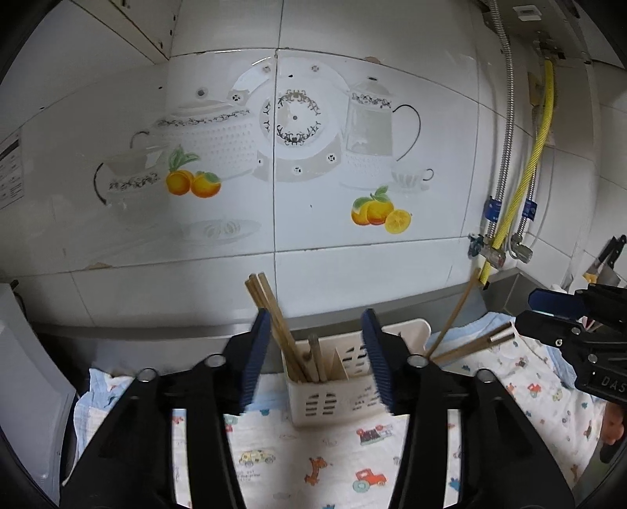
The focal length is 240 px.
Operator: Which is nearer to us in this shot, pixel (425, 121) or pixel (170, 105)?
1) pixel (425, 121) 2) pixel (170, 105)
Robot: 2
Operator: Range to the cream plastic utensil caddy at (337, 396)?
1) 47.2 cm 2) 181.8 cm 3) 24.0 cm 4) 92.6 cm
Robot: 3
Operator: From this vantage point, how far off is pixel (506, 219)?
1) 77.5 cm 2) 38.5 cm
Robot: 2
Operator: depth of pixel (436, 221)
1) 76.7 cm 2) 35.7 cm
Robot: 2
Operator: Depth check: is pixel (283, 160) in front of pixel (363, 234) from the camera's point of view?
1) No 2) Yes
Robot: 2
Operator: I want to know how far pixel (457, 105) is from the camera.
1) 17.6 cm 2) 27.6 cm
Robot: 2
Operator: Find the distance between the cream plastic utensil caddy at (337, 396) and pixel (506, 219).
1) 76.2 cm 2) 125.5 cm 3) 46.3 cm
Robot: 3
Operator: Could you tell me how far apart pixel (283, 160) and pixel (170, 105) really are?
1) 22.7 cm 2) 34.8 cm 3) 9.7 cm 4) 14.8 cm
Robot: 4
